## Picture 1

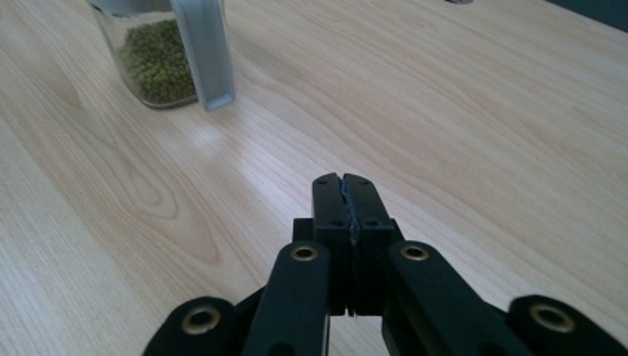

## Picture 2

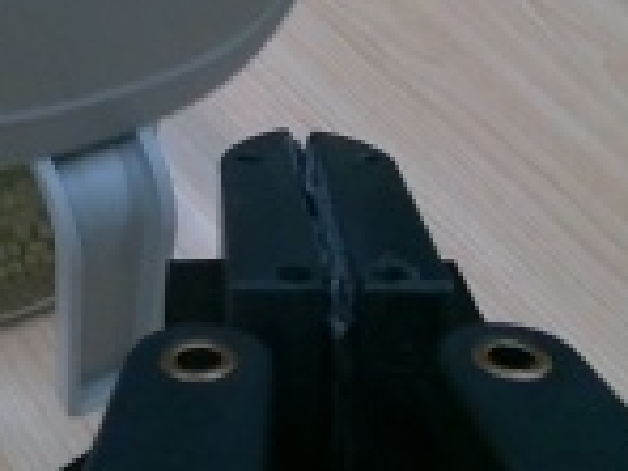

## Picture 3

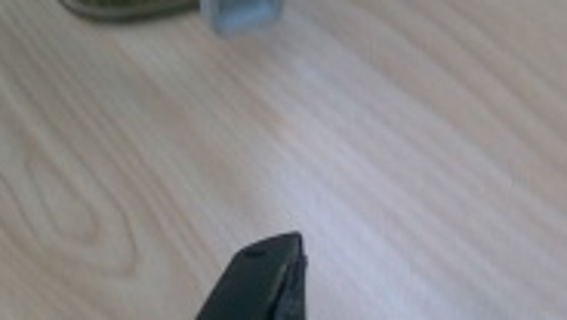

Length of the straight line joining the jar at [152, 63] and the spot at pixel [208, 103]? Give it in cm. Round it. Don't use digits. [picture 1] five centimetres
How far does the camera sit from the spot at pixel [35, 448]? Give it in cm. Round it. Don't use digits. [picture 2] twenty-two centimetres
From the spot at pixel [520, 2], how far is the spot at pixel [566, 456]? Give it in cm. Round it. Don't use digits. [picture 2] thirty-three centimetres
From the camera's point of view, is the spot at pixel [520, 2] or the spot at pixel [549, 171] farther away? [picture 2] the spot at pixel [520, 2]
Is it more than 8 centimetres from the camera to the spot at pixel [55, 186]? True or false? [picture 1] true
